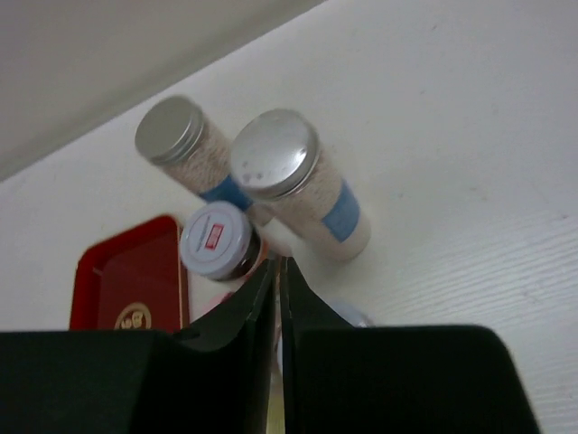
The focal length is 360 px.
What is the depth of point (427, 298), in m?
0.284
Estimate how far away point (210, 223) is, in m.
0.284
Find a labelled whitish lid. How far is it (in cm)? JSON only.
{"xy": [215, 237], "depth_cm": 27.7}
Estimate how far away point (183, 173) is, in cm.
28.3
